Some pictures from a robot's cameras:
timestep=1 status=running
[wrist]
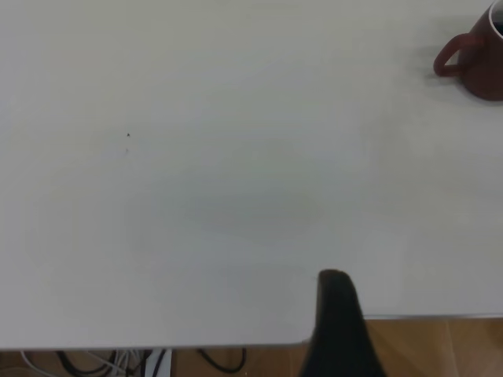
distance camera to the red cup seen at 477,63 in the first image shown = 52.9 cm
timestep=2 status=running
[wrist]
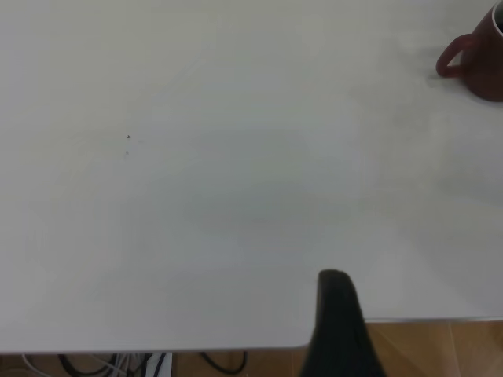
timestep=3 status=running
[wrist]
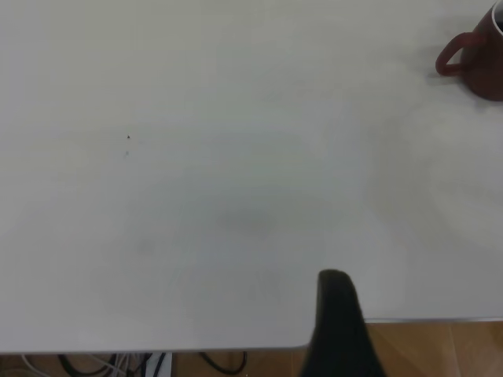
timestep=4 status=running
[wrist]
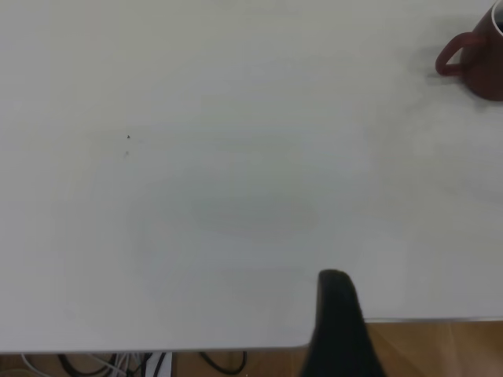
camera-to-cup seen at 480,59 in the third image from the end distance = 52.0 cm
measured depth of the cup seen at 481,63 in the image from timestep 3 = 52.1 cm
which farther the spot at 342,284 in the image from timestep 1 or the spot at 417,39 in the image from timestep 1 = The spot at 417,39 in the image from timestep 1
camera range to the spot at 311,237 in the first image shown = 49.6 cm
